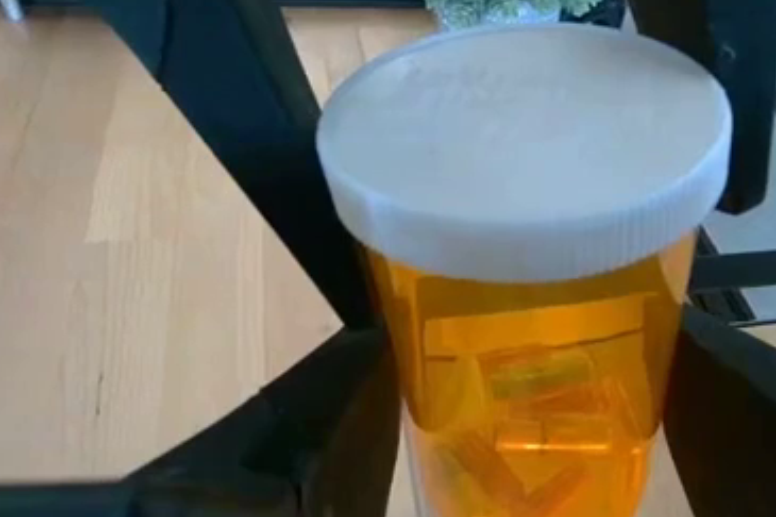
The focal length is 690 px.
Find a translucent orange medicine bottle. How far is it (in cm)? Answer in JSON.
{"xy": [526, 141], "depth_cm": 8.0}
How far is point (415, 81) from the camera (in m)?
0.09
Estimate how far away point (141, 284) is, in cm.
35.8
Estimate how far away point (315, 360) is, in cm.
8.0
